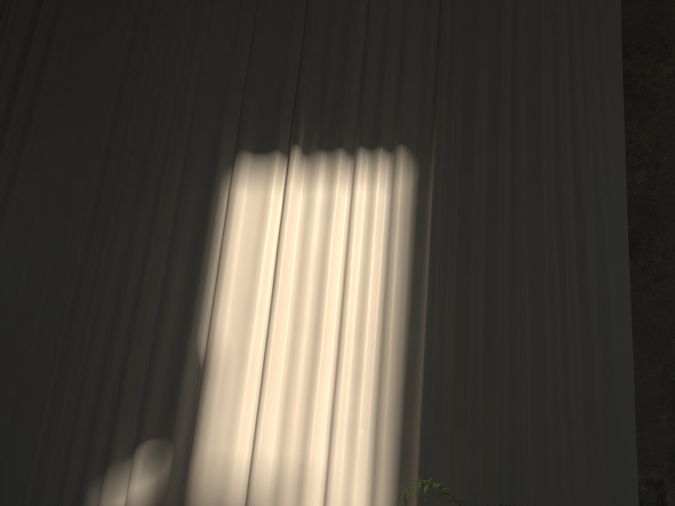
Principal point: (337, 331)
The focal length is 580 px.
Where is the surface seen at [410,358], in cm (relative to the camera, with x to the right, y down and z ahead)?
(62, 23, 490)

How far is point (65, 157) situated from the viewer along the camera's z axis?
6.26 meters

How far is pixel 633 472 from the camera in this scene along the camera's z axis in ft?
14.2

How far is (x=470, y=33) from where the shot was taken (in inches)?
219

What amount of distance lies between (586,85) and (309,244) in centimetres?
284

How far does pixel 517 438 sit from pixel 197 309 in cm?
304

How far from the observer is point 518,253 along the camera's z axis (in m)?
4.87

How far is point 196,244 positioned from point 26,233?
197 centimetres

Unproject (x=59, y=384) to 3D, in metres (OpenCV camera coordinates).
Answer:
(-2.67, 0.51, 5.57)

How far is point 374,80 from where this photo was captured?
5676 mm

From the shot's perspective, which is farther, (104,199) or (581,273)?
(104,199)

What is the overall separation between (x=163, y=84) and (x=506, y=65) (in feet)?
11.6

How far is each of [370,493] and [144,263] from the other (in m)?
3.11

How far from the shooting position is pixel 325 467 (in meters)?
4.84

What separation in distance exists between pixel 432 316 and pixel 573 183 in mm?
1693

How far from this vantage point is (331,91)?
226 inches

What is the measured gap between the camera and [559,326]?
468cm

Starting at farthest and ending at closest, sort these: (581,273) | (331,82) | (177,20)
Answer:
1. (177,20)
2. (331,82)
3. (581,273)

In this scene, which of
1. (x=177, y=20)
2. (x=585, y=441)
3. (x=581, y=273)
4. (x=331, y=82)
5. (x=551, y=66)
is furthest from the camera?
(x=177, y=20)

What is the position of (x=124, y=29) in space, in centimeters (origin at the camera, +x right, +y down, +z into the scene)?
(-242, -343, 659)

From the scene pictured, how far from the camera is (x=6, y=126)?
6624 millimetres

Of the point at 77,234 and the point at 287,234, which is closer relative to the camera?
the point at 287,234
